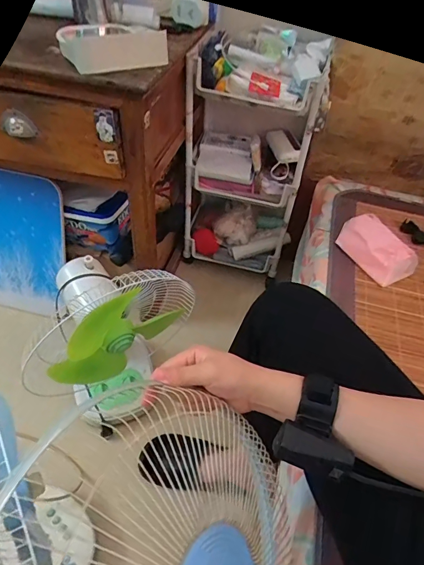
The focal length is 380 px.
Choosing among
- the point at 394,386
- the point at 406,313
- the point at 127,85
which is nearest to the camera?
the point at 394,386

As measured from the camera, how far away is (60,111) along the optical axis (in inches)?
25.28

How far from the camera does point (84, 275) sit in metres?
0.71

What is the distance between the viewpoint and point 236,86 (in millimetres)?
791

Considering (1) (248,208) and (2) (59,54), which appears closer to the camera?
(2) (59,54)

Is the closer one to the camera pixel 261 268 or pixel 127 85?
pixel 127 85

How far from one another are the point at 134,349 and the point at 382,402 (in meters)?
0.65

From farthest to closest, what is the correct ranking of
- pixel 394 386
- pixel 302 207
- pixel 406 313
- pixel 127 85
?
pixel 302 207, pixel 406 313, pixel 127 85, pixel 394 386

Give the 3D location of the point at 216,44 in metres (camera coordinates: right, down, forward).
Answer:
(0.010, -0.509, 0.814)

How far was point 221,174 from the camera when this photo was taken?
1039 millimetres

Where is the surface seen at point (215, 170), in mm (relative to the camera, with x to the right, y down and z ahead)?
(8, -308, 1049)

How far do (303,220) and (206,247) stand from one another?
0.983 ft

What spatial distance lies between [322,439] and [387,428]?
6.5 cm

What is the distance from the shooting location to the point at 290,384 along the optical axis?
38.6cm

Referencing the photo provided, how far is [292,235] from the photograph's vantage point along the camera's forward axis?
1107 millimetres

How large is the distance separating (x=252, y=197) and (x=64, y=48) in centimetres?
54.1

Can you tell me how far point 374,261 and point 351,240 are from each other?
0.06 meters

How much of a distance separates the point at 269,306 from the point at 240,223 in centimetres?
64.8

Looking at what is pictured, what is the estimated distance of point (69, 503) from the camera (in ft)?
2.40

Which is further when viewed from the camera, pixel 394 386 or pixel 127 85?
pixel 127 85

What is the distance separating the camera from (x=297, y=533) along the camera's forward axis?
47.1 cm

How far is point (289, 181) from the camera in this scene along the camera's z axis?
95.2 cm

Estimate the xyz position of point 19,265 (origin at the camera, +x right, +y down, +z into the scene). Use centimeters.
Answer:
(-50.5, -4.6, 99.6)
